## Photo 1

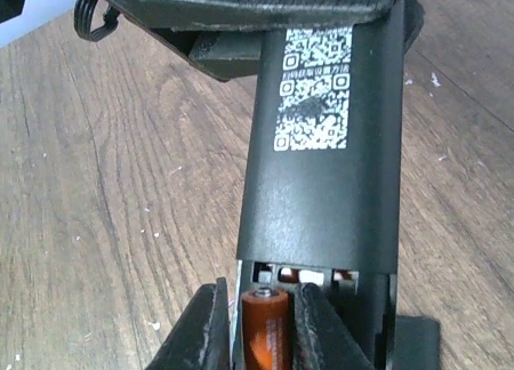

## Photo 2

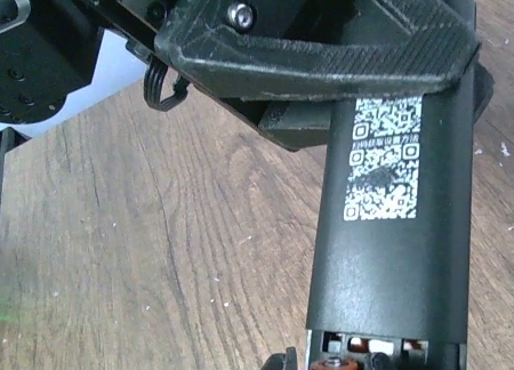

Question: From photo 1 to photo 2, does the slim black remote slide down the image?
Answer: Yes

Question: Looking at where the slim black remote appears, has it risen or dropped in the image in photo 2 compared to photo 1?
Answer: Dropped

